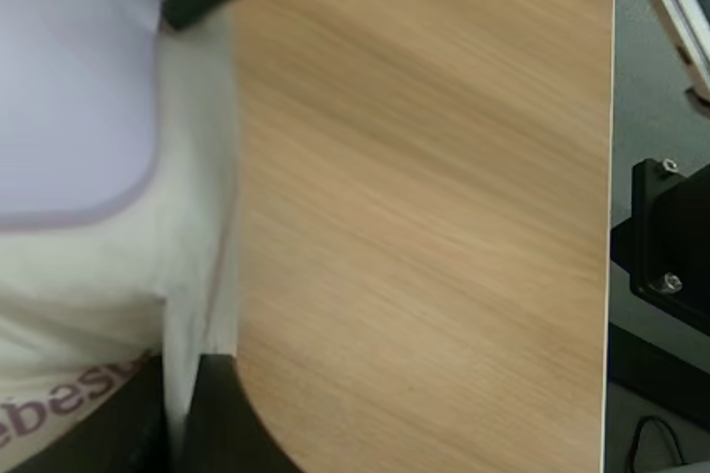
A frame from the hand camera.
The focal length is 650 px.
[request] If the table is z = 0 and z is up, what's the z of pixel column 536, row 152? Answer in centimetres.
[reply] 0.0
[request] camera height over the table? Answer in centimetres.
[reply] 18.2
